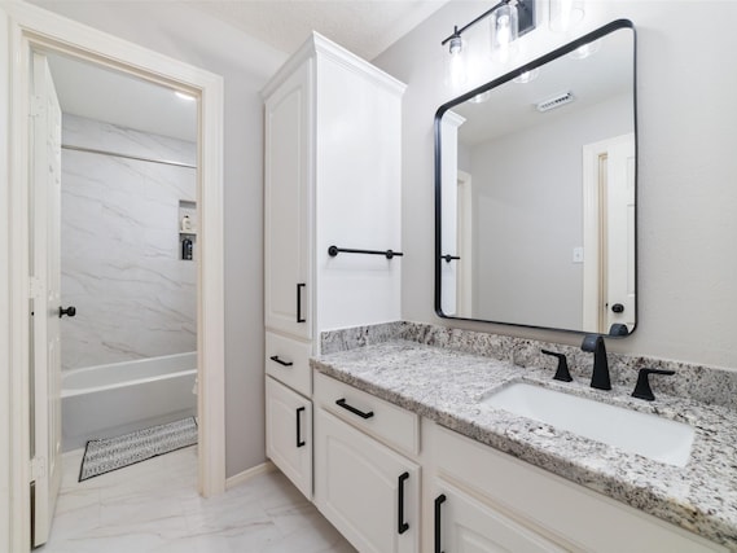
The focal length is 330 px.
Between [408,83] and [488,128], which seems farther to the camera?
[408,83]

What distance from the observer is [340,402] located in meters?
1.22

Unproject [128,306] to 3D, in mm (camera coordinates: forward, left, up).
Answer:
(2989, 2165, -270)

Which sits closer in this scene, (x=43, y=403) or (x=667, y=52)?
(x=667, y=52)

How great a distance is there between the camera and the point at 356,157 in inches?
62.9

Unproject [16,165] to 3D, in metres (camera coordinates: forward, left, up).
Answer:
(1.25, 1.33, 0.42)

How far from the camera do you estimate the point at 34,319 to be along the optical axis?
1363 millimetres

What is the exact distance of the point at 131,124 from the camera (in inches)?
113

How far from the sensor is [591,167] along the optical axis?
114cm

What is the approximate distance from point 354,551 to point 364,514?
41cm

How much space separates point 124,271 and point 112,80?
5.12 ft

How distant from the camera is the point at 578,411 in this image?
1005mm

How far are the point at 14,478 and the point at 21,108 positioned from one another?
4.63 ft

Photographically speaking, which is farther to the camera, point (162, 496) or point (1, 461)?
point (162, 496)

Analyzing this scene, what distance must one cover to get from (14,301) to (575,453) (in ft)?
6.09

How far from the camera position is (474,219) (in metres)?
1.52

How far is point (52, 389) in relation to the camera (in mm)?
1544

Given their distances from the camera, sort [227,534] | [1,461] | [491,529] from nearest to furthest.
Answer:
[491,529] → [1,461] → [227,534]

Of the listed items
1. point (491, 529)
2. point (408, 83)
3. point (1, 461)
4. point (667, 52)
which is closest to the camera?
point (491, 529)

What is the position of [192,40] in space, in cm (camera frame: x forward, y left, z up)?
(165, 88, 118)

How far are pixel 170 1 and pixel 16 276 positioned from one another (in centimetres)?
141

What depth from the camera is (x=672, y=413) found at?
83cm

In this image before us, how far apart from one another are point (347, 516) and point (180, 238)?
2995mm
